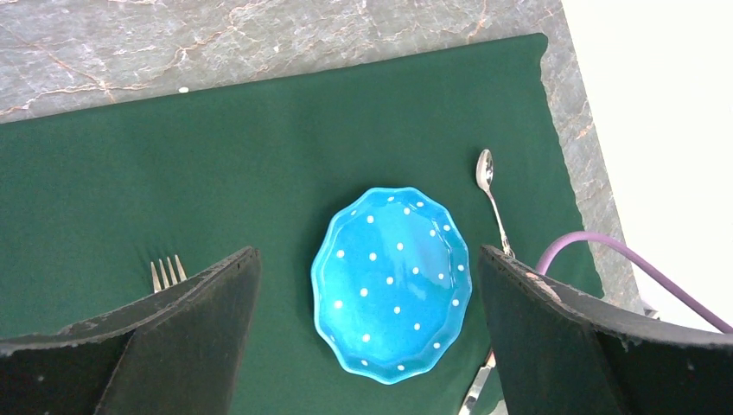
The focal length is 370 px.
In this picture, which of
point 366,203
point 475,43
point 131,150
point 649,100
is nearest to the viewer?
point 131,150

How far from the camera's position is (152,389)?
2.99 inches

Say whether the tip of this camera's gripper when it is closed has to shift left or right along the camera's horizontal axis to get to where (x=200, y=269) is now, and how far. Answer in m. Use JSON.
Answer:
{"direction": "left", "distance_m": 0.140}

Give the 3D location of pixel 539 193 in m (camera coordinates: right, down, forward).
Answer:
(0.249, -0.023, 0.556)

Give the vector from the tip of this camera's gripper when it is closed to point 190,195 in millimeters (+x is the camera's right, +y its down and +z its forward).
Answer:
(-148, -29, 157)

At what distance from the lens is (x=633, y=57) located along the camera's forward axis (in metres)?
0.610

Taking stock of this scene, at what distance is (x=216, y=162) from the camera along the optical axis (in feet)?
1.042

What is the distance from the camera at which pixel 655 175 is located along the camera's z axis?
0.642m

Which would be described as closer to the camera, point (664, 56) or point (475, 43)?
point (475, 43)

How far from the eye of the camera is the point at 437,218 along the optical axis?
0.427 m

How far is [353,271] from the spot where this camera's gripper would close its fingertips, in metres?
0.229

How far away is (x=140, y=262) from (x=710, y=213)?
0.795m

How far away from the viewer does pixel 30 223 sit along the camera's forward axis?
0.252 metres

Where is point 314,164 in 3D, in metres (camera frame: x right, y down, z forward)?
(-0.057, -0.043, 0.366)

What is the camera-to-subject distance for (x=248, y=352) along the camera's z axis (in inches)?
12.66

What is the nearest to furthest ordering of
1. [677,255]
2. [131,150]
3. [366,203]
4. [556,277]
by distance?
[131,150], [366,203], [556,277], [677,255]

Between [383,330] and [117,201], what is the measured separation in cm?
26.5

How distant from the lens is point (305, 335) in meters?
0.350

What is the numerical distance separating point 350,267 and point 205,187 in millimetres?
153

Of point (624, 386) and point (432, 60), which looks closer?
point (624, 386)

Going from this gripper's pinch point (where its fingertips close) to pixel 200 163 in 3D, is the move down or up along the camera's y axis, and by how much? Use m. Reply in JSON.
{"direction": "up", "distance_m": 0.056}

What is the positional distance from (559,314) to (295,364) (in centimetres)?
30.7

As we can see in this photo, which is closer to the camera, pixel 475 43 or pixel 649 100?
pixel 475 43

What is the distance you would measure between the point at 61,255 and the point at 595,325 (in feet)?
1.057

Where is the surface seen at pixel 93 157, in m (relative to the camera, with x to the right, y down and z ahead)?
(-0.205, -0.038, 0.272)

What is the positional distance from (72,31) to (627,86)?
75.2 centimetres

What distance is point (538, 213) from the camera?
54.9cm
